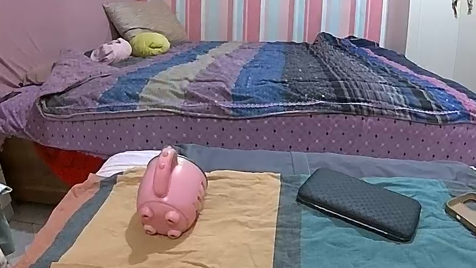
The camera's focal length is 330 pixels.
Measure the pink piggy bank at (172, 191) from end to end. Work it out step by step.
Physical size: about 9.2 cm
Endpoints: (154, 235), (186, 158)
Apparent size = sqrt((186 - 154)^2 + (235 - 158)^2) = 83 px
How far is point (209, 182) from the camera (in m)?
0.44
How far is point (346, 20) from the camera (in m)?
2.55
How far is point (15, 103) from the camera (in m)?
0.97
